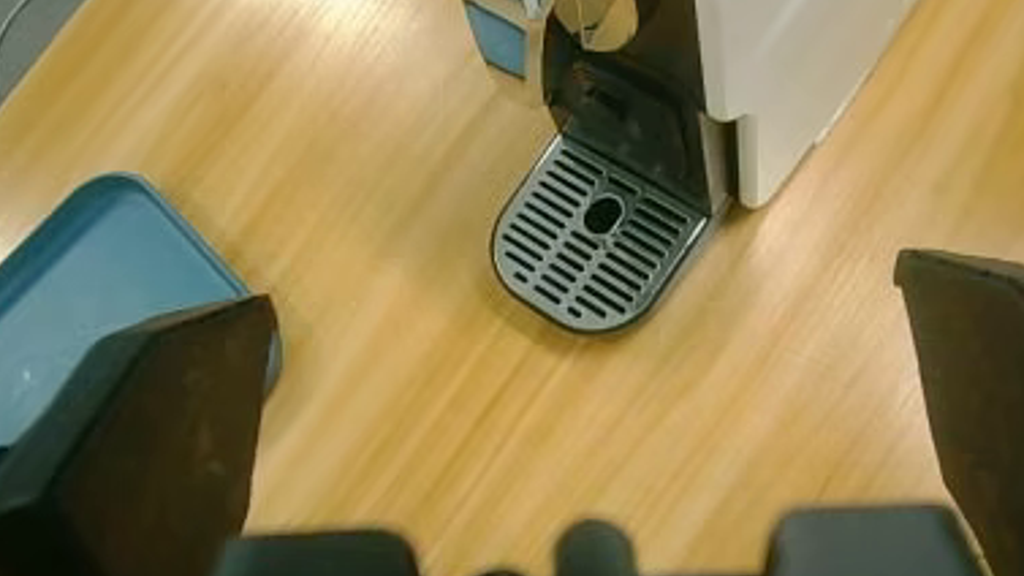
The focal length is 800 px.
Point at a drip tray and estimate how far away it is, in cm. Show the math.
Position in the image: (593, 240)
Endpoints: (515, 198), (664, 287)
Apparent size = sqrt((664 - 515)^2 + (287 - 198)^2) = 174 px
Physical size ≈ 8.1 cm
Distance = focal length * physical size / apparent size = 800 * 8.1 / 174 = 37.2 cm
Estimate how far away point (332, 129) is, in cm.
42.7
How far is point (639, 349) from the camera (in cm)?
36.6
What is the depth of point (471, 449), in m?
0.370
